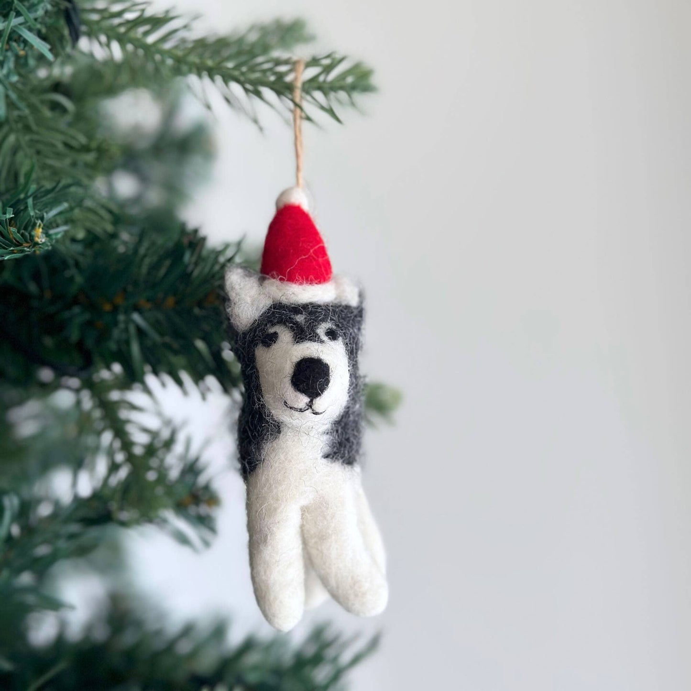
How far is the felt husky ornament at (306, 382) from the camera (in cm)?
28.5
